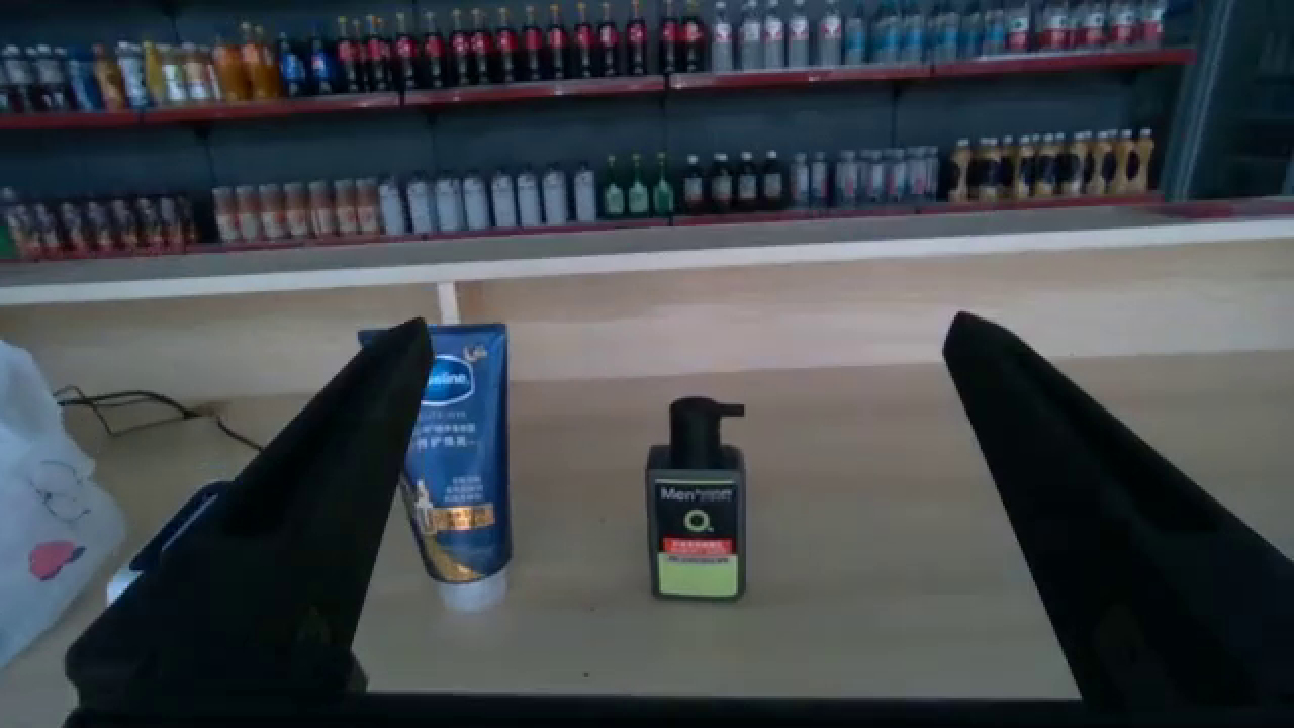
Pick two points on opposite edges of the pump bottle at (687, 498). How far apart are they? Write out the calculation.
True span ≈ 5.7 cm
Endpoints: (648, 498), (743, 498)
Apparent span = 743 - 648 = 95 px
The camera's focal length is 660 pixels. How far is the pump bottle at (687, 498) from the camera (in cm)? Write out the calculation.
Distance = focal length * true span / apparent span = 660 * 5.7 / 95 = 39.6 cm
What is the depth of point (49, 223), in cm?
200.6
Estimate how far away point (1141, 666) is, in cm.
7.5
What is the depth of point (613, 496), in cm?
54.9
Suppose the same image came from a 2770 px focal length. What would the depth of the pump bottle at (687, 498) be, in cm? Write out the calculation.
Distance = focal length * true span / apparent span = 2770 * 5.7 / 95 = 166.2 cm
